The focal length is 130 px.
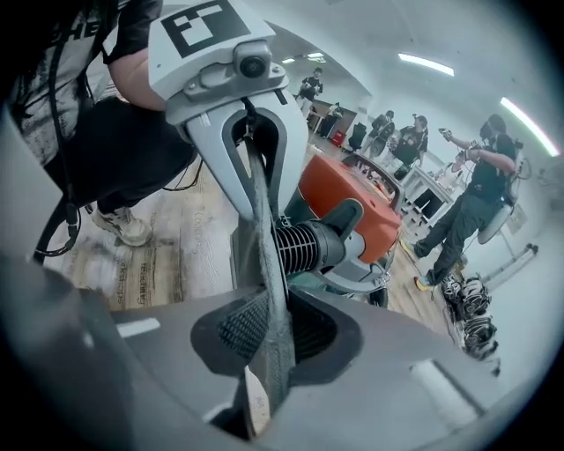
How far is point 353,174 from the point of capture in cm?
22.8

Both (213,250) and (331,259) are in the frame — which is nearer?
(331,259)

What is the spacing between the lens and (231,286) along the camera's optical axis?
1.371 feet

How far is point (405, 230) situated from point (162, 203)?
2406 mm

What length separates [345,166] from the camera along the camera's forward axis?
0.780 feet

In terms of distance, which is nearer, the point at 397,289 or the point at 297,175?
the point at 297,175

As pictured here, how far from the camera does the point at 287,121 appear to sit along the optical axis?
0.314ft

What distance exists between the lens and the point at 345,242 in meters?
0.153

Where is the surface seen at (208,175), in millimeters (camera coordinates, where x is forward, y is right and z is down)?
(754, -468, -286)

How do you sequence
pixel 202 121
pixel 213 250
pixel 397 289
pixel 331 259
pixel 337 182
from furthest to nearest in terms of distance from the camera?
pixel 397 289
pixel 213 250
pixel 337 182
pixel 331 259
pixel 202 121

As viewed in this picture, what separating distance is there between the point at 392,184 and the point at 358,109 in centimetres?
540.2

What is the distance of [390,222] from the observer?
0.156m

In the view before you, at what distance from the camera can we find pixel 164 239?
42.2 centimetres

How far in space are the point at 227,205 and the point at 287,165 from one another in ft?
2.032

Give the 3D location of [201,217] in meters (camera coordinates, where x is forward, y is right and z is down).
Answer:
(0.551, -0.370, -0.018)

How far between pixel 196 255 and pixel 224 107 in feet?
1.643

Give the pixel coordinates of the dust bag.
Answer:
[265,265]

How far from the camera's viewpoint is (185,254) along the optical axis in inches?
16.68
